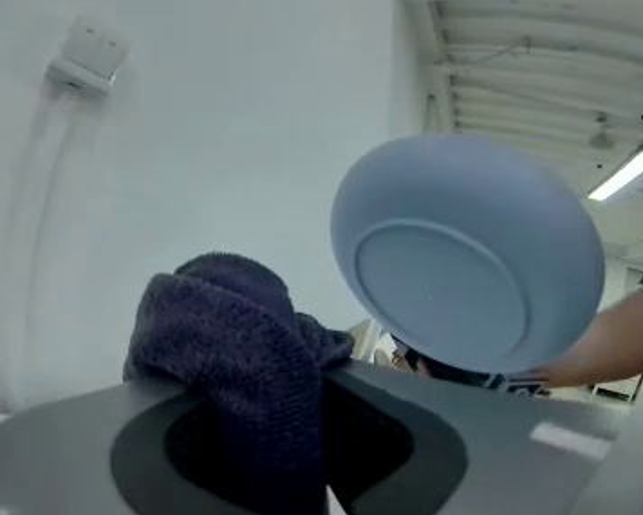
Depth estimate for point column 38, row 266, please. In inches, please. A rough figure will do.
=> Approximately 10 inches.
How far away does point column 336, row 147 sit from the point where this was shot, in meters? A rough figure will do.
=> Approximately 0.83 meters.
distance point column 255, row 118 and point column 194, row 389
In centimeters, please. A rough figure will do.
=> Approximately 56 centimeters.
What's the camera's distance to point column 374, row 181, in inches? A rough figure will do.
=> Approximately 8 inches.
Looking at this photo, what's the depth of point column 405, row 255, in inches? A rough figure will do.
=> Approximately 9 inches.
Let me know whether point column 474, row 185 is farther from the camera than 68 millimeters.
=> Yes.
